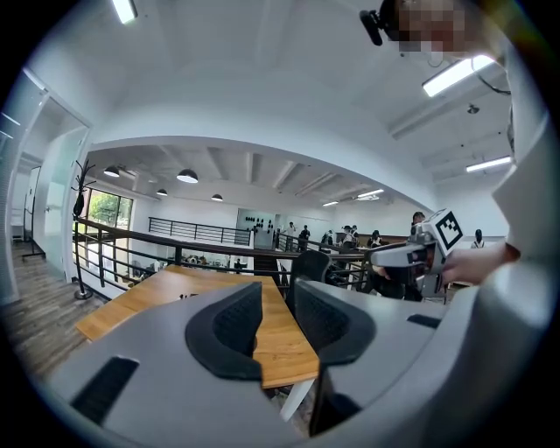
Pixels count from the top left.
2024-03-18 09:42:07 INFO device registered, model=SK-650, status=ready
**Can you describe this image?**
A wide fisheye view from a gripper shows a wooden table beside a dark railing in a bright white-walled space, with people in the background and another gripper-like device with a square marker at the right.

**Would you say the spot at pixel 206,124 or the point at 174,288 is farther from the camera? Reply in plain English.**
Given the spot at pixel 206,124 and the point at 174,288, the farther one from the lens is the spot at pixel 206,124.

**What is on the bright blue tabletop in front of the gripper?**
The tabletop isn't blue; it's a light brown wood colour, with some small dark items on it.

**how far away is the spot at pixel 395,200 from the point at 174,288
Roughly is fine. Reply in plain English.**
The direct distance between the point at 174,288 and the spot at pixel 395,200 works out to 20 ft.

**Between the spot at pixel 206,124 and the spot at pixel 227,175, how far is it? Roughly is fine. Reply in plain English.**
The distance of the spot at pixel 227,175 from the spot at pixel 206,124 is about 14 ft.

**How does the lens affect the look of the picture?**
Strong fisheye distortion with dark corners

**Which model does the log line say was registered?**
SK-650

